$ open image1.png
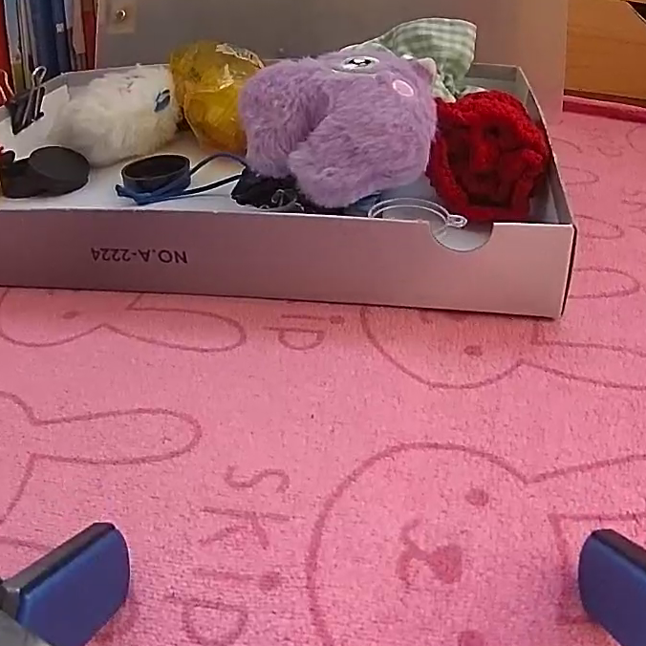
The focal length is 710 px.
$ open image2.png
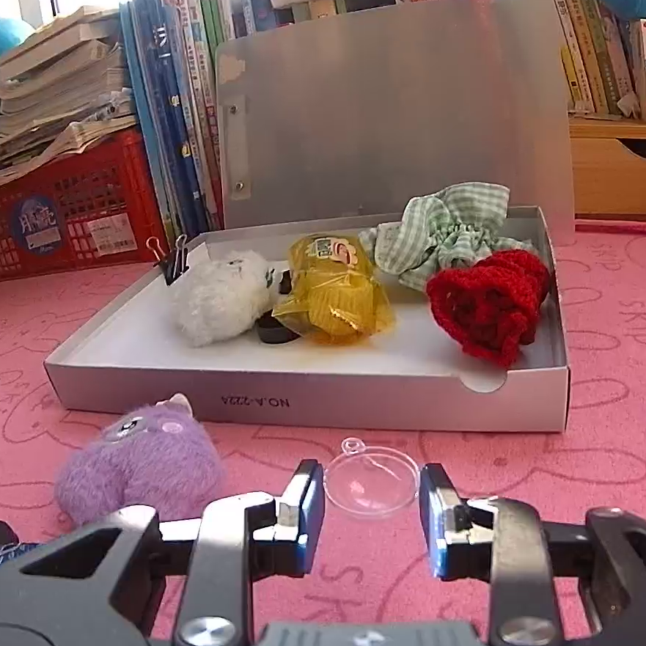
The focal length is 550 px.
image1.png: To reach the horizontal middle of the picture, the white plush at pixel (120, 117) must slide right.
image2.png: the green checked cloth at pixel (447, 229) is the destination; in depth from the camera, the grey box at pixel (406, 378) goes farther
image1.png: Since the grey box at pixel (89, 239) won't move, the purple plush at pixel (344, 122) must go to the left in the image to meet it.
